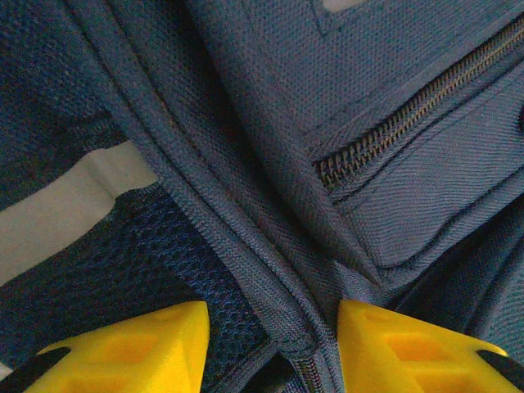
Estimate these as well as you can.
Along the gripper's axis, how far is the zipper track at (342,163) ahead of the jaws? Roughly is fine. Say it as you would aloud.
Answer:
Fifteen millimetres
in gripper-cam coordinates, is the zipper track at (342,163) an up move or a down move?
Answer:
Up
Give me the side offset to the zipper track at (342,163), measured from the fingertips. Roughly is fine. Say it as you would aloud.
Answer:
Right twenty-one millimetres
